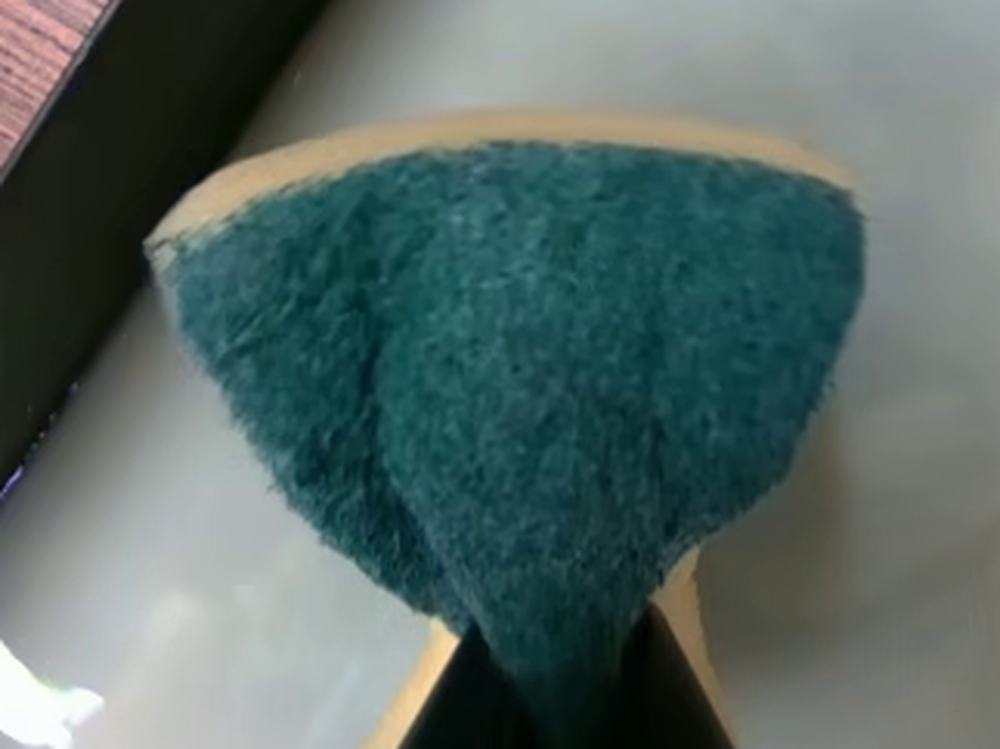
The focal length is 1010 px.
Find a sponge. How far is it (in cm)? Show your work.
Pixel: (515, 304)
Edges: (347, 556), (860, 215)
Size in pixels = √((860 - 347)² + (556 - 215)²) = 616 px
True size ≈ 4.9 cm
Depth = focal length × true size / size in pixels = 1010 × 4.9 / 616 = 8.0 cm
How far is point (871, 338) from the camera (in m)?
0.15
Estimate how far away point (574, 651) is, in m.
0.08
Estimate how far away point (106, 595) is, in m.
0.14
